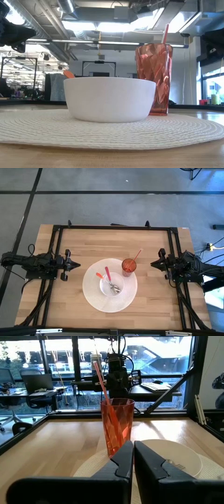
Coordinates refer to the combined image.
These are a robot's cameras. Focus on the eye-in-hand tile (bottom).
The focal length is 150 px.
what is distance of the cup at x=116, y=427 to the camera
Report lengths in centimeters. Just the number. 38.6
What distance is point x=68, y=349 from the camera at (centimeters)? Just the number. 300.9
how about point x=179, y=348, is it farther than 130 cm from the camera Yes.
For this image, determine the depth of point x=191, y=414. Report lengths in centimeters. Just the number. 70.0
